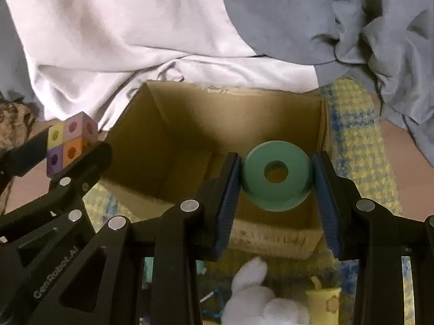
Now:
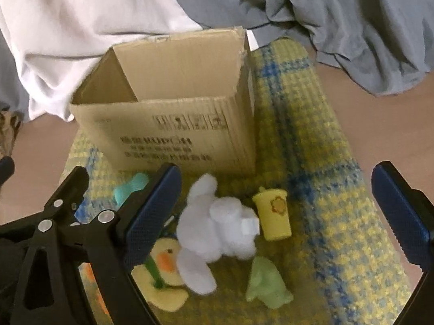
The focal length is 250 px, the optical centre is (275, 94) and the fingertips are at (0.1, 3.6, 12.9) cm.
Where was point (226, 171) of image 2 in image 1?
[278, 256]
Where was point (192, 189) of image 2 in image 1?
[239, 274]
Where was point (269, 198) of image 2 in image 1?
[325, 297]
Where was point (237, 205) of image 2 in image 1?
[293, 310]
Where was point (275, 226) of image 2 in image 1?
[325, 324]
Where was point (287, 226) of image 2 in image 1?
[336, 321]
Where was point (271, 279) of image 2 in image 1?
out of view
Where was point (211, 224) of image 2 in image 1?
[263, 324]
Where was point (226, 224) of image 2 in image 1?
out of view
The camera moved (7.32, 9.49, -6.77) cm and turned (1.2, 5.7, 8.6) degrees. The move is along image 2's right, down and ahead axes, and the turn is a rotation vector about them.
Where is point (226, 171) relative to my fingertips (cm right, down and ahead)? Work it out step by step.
In image 1: (278, 256)
Lens distortion: too large to triangulate
Depth ≈ 31.9 cm
Right of the camera ≈ -6.6 cm
Down from the camera ≈ 10.4 cm
From the fingertips = (right, down, depth) − fingertips = (-6.6, 10.4, 31.9) − (0.1, 3.6, 12.9) = (-6.7, 6.8, 19.0) cm
Between the fingers? no
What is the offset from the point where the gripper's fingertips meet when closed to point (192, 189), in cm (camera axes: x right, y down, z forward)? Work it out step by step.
In image 1: (239, 274)
Lens distortion: too large to triangulate
Depth ≈ 28.3 cm
Right of the camera ≈ -10.4 cm
Down from the camera ≈ 11.8 cm
From the fingertips = (right, down, depth) − fingertips = (-10.4, 11.8, 28.3) − (0.1, 3.6, 12.9) = (-10.5, 8.2, 15.4) cm
Between the fingers? no
